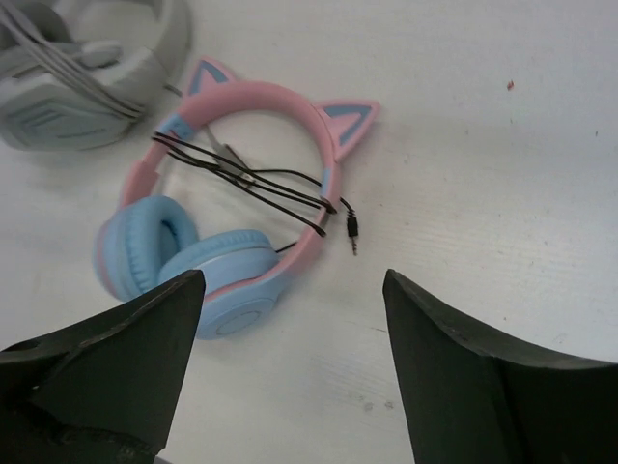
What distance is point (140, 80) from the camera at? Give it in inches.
12.2 in
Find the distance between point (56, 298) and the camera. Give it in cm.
36.9 cm
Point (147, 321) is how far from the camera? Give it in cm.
9.8 cm
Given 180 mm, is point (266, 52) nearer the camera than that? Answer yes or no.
no
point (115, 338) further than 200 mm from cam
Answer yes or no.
no
